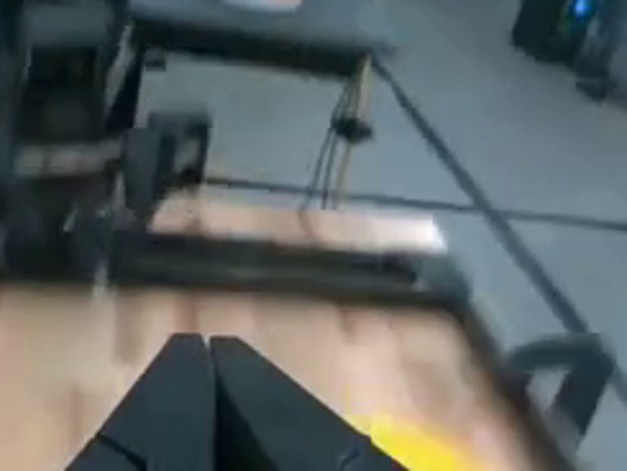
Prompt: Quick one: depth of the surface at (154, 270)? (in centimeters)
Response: 69.3 cm or so.

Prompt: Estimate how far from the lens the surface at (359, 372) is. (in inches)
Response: It's 25.7 in away.

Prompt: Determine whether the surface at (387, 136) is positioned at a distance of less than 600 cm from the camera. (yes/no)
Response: yes

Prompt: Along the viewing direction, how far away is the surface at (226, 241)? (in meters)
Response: Close to 0.757 m.

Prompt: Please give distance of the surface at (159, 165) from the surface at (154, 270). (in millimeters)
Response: It's about 236 mm.

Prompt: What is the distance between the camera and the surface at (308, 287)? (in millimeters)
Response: 732 mm, roughly.

